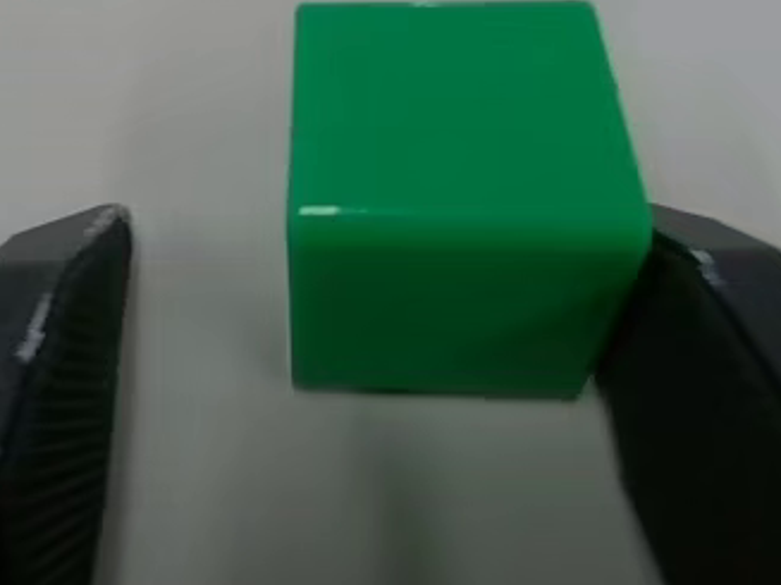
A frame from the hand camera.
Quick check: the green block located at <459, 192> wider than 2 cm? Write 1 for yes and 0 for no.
1
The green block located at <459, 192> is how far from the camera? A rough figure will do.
About 8 cm
